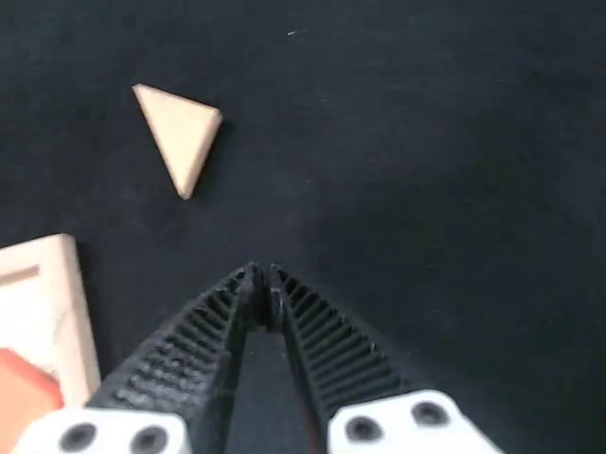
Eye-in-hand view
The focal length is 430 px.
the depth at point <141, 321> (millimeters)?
162 millimeters
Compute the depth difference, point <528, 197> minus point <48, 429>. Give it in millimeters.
85 millimeters
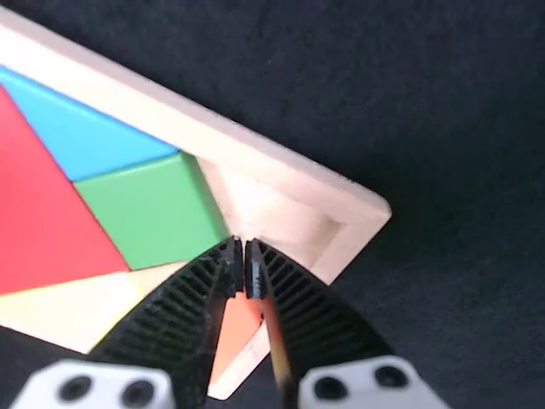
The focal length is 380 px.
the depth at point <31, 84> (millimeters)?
97 millimeters
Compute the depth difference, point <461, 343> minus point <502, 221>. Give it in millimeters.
34 millimeters
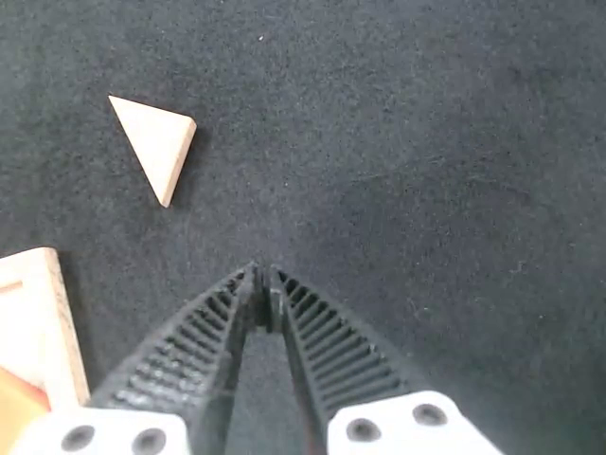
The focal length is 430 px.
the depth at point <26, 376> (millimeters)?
161 millimeters
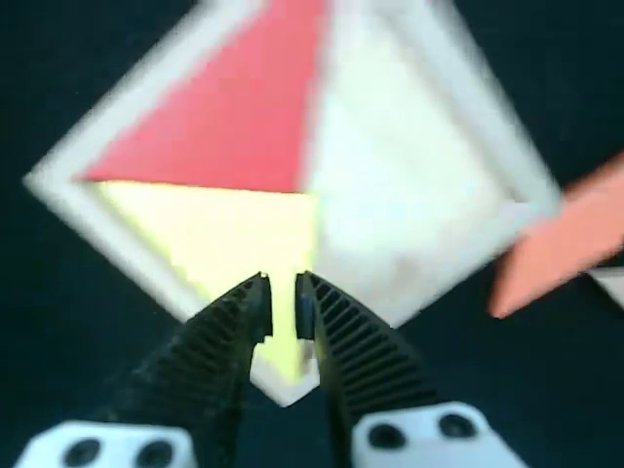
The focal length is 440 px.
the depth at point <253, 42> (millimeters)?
131 millimeters
